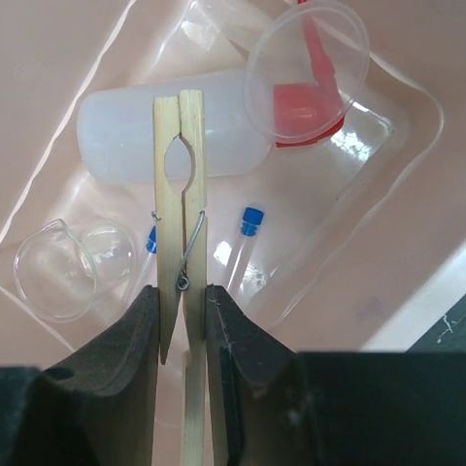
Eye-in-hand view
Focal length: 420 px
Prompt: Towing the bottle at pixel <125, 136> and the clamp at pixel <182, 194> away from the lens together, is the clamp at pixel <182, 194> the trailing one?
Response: yes

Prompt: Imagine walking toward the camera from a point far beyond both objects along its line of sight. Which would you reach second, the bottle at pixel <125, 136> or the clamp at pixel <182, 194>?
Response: the clamp

